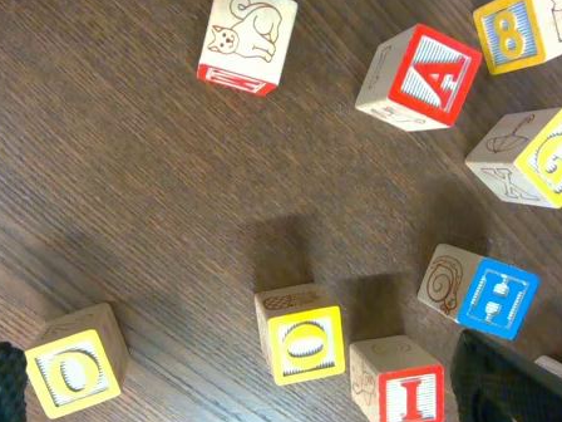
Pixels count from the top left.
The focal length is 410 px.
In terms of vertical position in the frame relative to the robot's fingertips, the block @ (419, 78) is further up.
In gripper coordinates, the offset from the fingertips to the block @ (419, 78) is 3.0 inches to the right, 2.1 inches up and 3.8 inches forward.
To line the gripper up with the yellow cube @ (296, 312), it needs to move 1.2 inches to the right.
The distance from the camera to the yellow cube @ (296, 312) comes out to 6.5 inches.
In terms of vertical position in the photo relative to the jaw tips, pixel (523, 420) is further down.
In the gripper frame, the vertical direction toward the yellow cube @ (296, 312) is down.
